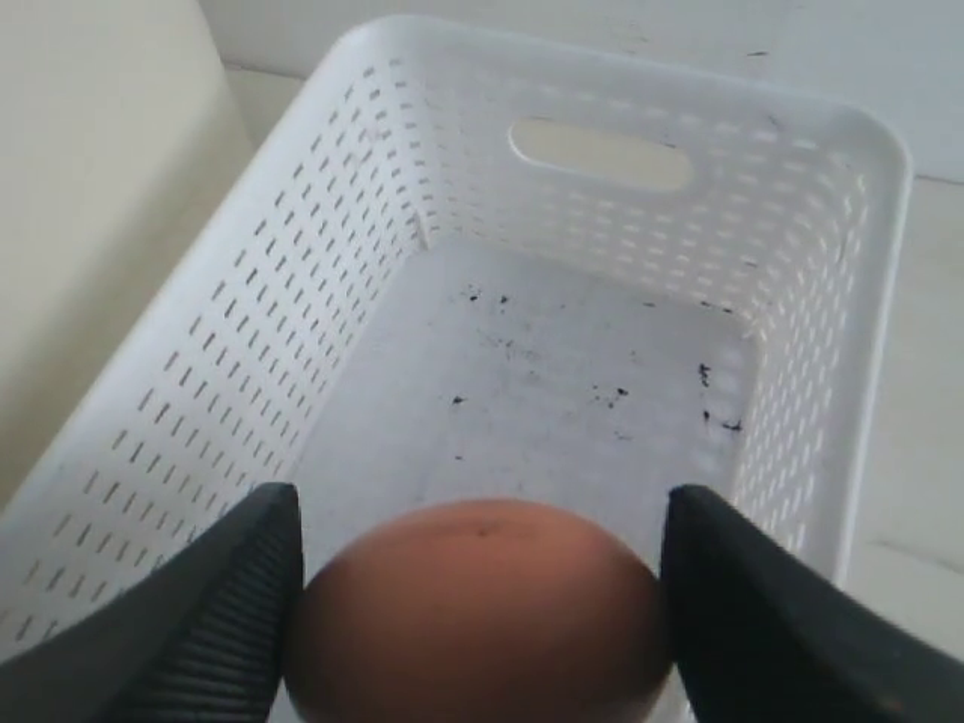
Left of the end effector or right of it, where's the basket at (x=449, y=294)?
left
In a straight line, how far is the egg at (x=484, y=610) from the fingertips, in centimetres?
2.7 cm
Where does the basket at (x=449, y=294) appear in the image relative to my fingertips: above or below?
above
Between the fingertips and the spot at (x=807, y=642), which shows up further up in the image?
the fingertips
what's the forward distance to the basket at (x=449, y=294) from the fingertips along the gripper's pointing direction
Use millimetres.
151 mm
